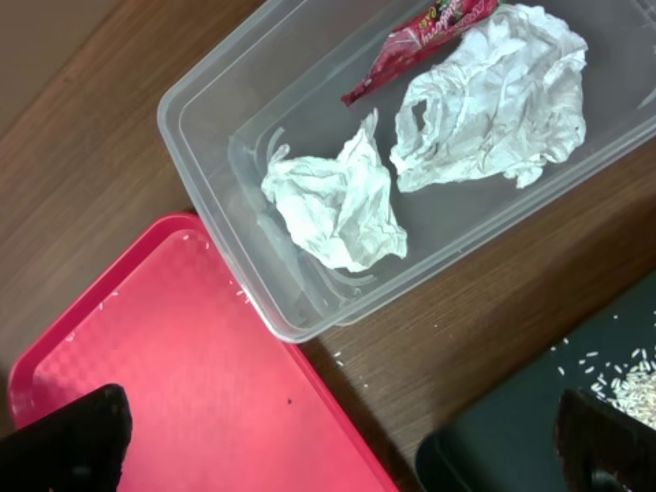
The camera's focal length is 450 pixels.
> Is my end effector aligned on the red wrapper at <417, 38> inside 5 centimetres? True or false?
false
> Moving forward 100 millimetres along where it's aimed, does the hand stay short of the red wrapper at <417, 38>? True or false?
true
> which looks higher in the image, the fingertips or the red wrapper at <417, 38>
the red wrapper at <417, 38>
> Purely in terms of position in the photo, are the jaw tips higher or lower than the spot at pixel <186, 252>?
lower
